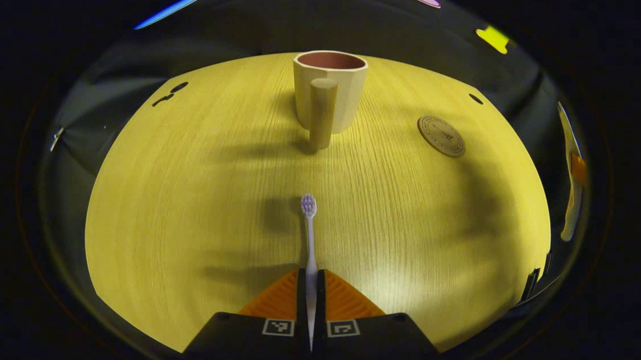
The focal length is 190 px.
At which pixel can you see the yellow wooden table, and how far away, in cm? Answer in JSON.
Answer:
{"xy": [189, 200], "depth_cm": 16.8}

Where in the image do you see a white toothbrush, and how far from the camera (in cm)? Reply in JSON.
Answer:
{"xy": [308, 234], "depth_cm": 15.5}

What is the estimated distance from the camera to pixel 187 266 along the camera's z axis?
0.429 ft

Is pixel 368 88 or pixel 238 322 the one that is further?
pixel 368 88

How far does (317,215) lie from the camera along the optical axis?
171 millimetres

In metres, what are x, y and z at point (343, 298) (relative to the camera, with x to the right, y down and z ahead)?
(0.015, 0.083, 0.091)

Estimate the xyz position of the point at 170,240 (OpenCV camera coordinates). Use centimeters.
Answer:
(-16.6, 7.2, 14.1)

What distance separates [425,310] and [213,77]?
1.992 feet

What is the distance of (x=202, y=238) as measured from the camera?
0.149 metres

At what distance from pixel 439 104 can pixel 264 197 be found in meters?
0.394

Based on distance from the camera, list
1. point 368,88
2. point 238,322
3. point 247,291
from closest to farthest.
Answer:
point 238,322 < point 247,291 < point 368,88

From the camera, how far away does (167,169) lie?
18.5 cm

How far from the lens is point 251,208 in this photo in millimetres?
170

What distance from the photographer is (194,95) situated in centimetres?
27.6

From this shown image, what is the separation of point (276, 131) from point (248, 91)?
0.461 ft

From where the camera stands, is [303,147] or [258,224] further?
[303,147]

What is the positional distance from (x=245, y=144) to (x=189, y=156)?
8.3 centimetres

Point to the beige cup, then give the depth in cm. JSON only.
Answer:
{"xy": [330, 91], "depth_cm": 13.0}

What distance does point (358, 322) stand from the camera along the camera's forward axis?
60 millimetres

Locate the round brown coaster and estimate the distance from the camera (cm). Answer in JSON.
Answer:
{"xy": [441, 136], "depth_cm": 24.0}

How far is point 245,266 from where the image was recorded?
141 mm
